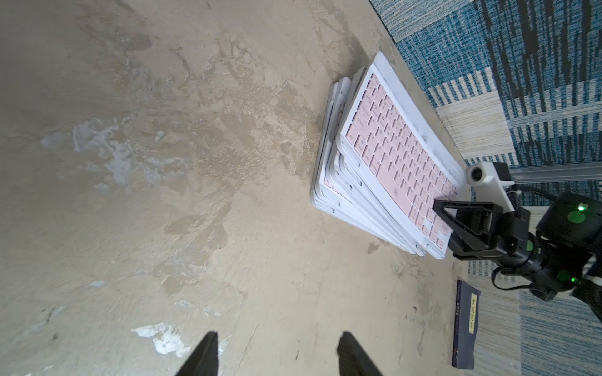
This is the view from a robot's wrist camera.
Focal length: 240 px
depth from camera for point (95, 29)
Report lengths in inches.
Roughly 5.2 in.
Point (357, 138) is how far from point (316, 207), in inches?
Roughly 3.3 in.
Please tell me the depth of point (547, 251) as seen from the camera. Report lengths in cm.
Roughly 35.7 cm.
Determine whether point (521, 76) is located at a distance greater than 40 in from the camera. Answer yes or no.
No.
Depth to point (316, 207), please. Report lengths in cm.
Roughly 26.2 cm.
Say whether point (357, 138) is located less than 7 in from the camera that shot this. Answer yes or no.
No.
